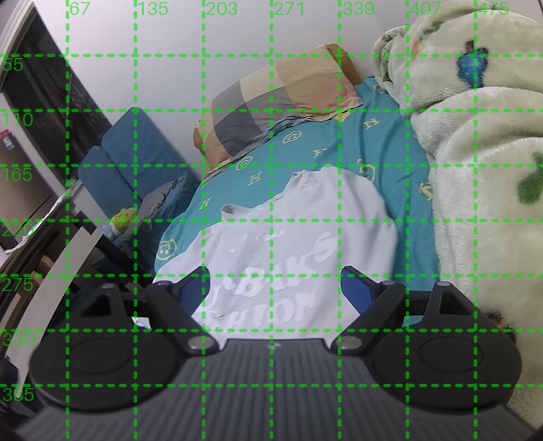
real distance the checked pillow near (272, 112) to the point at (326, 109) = 22.1 cm
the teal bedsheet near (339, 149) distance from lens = 63.2 cm
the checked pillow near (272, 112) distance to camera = 95.3 cm
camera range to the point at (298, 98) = 91.8 cm
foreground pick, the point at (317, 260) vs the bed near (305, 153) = The point at (317, 260)
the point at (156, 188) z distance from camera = 140.3 cm
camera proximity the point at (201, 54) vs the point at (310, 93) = The point at (310, 93)
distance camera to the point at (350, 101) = 79.9 cm
